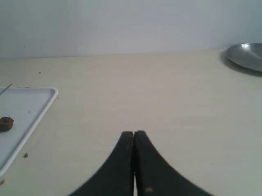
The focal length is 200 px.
what is distance of the round metal dish at (247, 55) to the camera
(in cm)
59.1 cm.
what is distance of the spot at pixel (103, 111) to the camera
(in cm)
43.2 cm.
what is distance of the spot at pixel (174, 88) to the camera
(in cm)
48.2 cm.
what is distance of the spot at pixel (111, 178) to the camera
(in cm)
7.1 cm.
what is distance of the spot at pixel (61, 134) to the camera
(in cm)
38.1 cm.
what is distance of the spot at pixel (227, 127) to the camera
(in cm)
36.6 cm.
